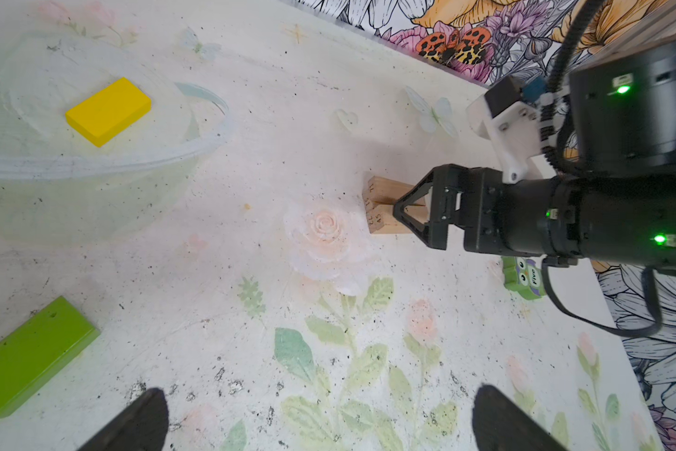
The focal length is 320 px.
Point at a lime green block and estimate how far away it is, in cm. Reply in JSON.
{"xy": [23, 360], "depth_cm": 18.3}
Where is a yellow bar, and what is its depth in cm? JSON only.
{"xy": [108, 110], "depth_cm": 27.1}
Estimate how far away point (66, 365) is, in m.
0.213
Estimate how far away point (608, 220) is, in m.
0.199
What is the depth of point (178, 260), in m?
0.267
